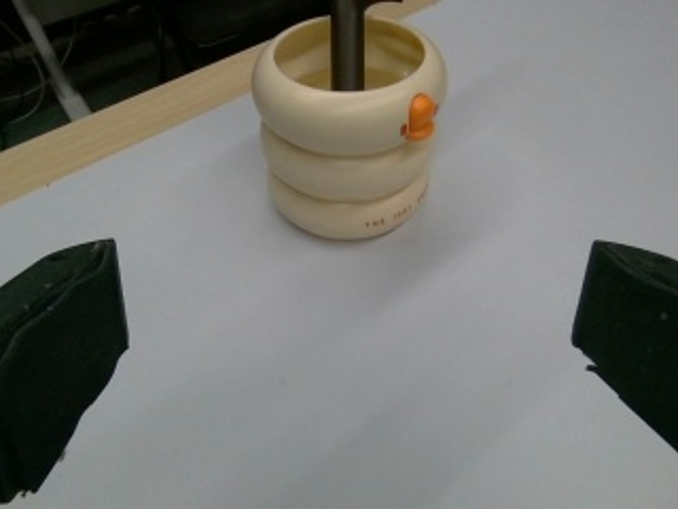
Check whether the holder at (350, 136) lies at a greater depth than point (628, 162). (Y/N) N
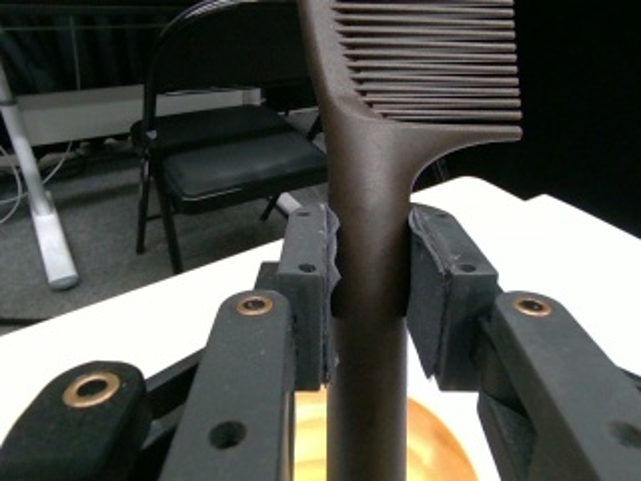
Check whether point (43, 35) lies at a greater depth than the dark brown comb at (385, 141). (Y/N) Y
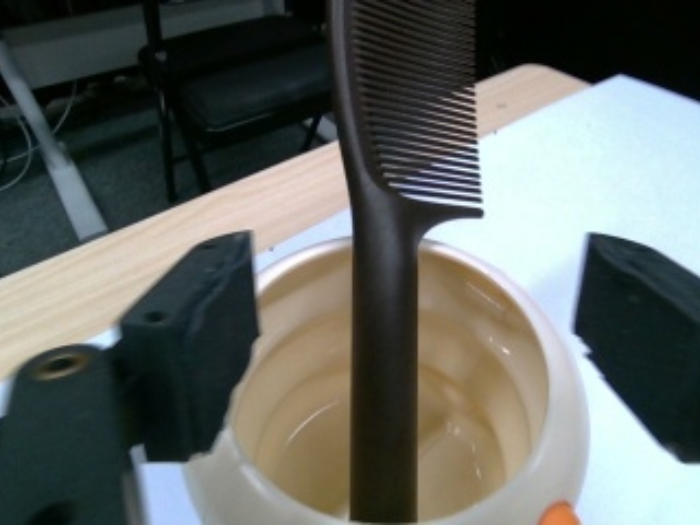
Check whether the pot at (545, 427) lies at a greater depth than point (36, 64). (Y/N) N
